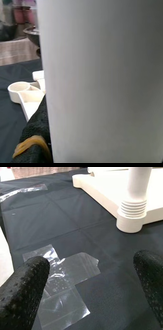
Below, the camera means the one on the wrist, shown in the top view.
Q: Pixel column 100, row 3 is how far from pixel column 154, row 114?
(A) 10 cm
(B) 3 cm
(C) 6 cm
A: B
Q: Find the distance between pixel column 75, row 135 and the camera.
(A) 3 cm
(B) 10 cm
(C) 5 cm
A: C
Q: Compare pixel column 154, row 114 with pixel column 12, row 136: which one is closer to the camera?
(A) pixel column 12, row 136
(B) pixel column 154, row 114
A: B
